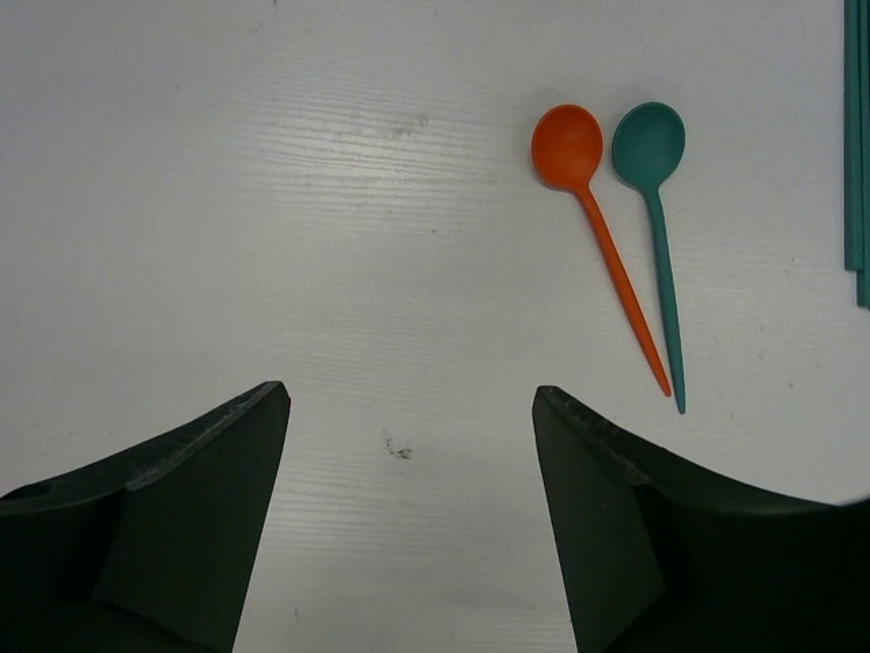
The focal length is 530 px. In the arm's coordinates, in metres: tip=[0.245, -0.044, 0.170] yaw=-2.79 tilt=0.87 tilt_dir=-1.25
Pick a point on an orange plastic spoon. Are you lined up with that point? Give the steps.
Orange plastic spoon: at (567, 146)
Where the gripper would land if it went straight down: (410, 361)
Error right in the image ≈ 0.085 m
Error up in the image ≈ 0.118 m
Image right, in the arm's axes = (cos(yaw), sin(yaw)) = (cos(-2.79), sin(-2.79)) = (-0.939, -0.344)
Image up, in the arm's axes = (-sin(yaw), cos(yaw)) = (0.344, -0.939)
Move = error right × image right + error up × image up = 0.085 × (-0.939, -0.344) + 0.118 × (0.344, -0.939) = (-0.039, -0.140) m
Target = tip + move = (0.245, -0.044) + (-0.039, -0.140) = (0.206, -0.184) m
Length of the move = √((-0.039)² + (-0.140)²) = 0.145 m
Lined up (within 0.02 m)? 0.145 ≥ 0.02, so no
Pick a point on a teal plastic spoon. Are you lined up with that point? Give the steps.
Teal plastic spoon: at (649, 143)
Where the gripper would land if it went straight down: (410, 361)
Error right in the image ≈ 0.130 m
Error up in the image ≈ 0.121 m
Image right, in the arm's axes = (cos(yaw), sin(yaw)) = (cos(-2.79), sin(-2.79)) = (-0.939, -0.344)
Image up, in the arm's axes = (-sin(yaw), cos(yaw)) = (0.344, -0.939)
Move = error right × image right + error up × image up = 0.130 × (-0.939, -0.344) + 0.121 × (0.344, -0.939) = (-0.080, -0.158) m
Target = tip + move = (0.245, -0.044) + (-0.080, -0.158) = (0.165, -0.202) m
Length of the move = √((-0.080)² + (-0.158)²) = 0.177 m
Lined up (within 0.02 m)? 0.177 ≥ 0.02, so no
